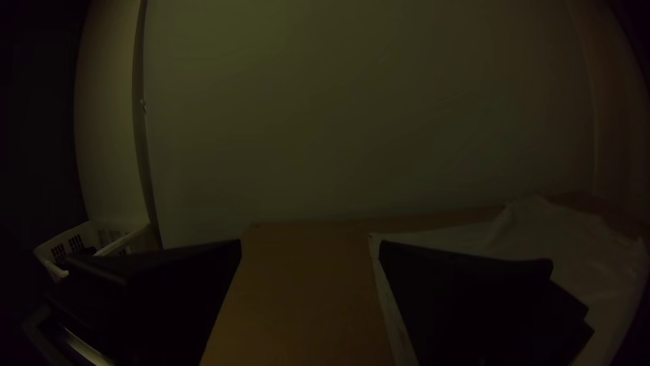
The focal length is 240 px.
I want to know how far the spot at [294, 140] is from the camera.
56.3 cm.
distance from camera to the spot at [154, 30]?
51.0 cm.
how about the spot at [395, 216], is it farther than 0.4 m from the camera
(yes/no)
Yes.
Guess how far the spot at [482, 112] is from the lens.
49.4 cm.
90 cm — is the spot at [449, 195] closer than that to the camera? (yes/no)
Yes.
